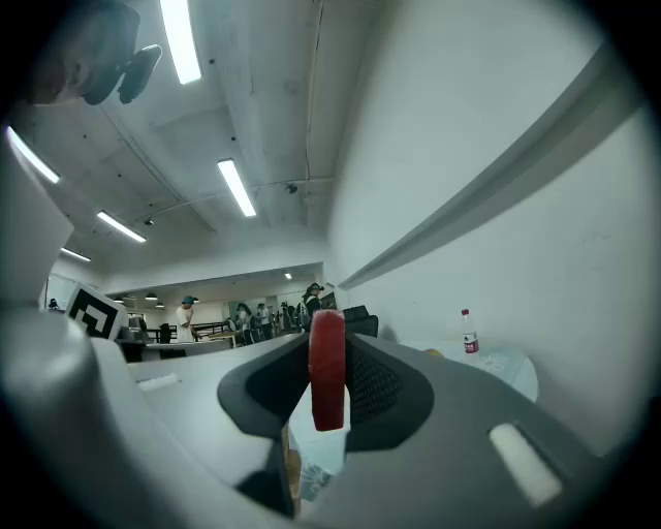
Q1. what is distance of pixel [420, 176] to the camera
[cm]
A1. It's about 77.0cm away.

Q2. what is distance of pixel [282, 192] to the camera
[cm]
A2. It's about 278.4cm away.

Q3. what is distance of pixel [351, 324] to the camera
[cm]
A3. It's about 172.9cm away.

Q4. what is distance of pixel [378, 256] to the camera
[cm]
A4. It's about 148.3cm away.

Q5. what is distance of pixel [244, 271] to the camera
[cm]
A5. It's about 343.1cm away.

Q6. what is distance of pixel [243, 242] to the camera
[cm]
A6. It's about 358.2cm away.

